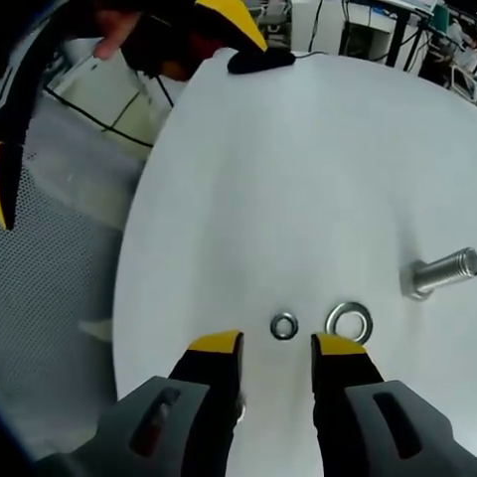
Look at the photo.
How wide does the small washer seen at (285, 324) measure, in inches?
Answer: 0.8 inches
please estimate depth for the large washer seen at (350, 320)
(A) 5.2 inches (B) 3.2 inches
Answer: A
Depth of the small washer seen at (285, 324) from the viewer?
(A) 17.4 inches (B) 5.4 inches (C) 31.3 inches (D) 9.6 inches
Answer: B
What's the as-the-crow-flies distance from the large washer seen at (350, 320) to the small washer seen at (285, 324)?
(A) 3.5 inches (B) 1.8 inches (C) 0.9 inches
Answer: B
